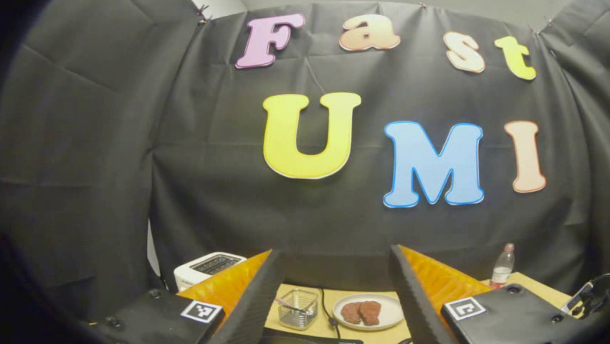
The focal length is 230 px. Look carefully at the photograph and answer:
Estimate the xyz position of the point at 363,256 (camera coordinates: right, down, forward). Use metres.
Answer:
(0.190, 0.331, 0.722)

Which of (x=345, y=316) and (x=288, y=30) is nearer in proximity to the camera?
(x=345, y=316)

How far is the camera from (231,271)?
12.0 centimetres

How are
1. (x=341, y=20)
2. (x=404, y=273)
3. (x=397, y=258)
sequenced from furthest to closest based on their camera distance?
(x=341, y=20), (x=397, y=258), (x=404, y=273)

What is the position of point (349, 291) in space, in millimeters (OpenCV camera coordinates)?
(142, 489, 706)

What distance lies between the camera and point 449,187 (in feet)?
2.193

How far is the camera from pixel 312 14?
0.959 meters

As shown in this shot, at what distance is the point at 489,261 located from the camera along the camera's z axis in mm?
603

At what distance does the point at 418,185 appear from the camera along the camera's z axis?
695 mm

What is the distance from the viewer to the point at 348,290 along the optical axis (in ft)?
2.425

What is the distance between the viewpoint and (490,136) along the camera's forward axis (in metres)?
0.647

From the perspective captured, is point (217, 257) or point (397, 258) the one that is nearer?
point (397, 258)

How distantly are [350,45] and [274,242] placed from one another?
968 millimetres

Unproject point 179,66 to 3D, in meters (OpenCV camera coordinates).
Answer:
(-0.699, -0.612, 0.979)

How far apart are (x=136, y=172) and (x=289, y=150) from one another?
64.2 centimetres

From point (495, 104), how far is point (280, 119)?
0.885 m

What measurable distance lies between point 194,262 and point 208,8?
2.001 metres

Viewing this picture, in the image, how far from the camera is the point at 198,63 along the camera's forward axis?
0.998 m

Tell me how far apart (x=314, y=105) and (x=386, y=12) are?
0.768 meters

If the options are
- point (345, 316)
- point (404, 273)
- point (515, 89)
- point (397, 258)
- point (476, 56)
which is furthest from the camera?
point (476, 56)

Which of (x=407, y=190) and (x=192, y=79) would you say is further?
(x=192, y=79)

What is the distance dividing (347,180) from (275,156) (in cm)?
26.5

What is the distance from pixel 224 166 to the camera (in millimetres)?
829
